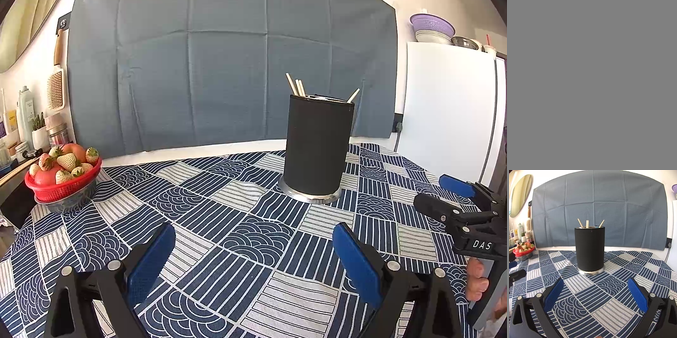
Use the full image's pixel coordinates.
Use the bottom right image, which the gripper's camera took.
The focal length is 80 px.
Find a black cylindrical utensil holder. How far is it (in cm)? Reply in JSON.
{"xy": [590, 249], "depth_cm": 24.7}
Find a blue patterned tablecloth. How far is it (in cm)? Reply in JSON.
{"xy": [595, 294], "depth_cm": 19.9}
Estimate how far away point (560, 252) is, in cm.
48.7
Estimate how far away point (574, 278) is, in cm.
26.4
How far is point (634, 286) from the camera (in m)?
0.084
